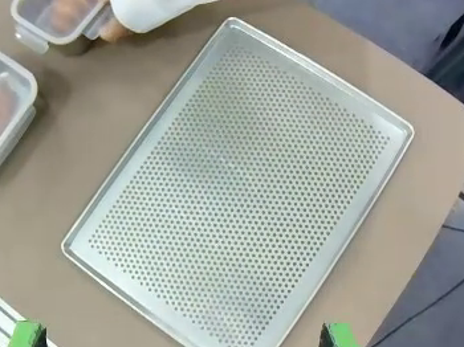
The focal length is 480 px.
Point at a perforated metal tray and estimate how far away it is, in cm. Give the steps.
Position in the image: (219, 224)
Edges: (151, 321), (327, 70)
Apparent span = sqrt((327 - 151)**2 + (321 - 70)**2) = 307 px
True span ~ 41.0 cm
Distance = focal length * true span / apparent span = 480 * 41.0 / 307 = 64.1 cm
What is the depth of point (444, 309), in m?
1.367
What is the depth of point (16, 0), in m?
0.654
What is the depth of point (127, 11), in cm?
57.4
